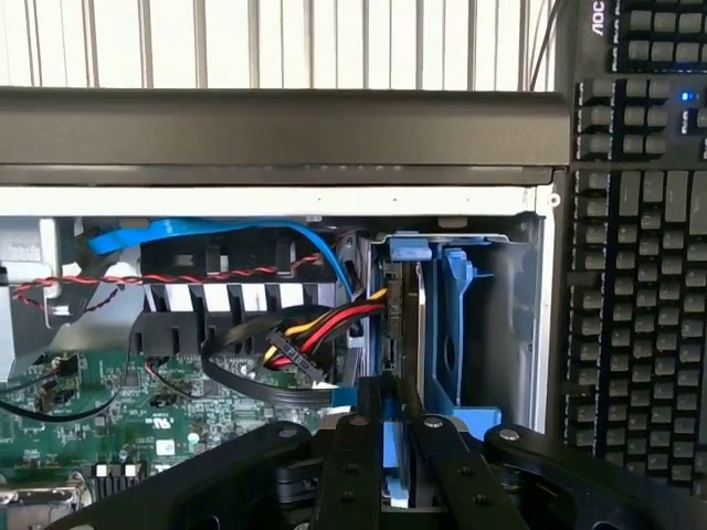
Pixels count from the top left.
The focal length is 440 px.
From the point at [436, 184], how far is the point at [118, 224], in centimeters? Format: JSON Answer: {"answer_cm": 12.9}
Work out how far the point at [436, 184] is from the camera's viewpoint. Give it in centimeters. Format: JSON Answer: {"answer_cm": 16.5}
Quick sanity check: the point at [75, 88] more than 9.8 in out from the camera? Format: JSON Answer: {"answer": false}
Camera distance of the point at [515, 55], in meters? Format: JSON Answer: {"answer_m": 0.330}
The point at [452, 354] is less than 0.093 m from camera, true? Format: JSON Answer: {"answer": false}
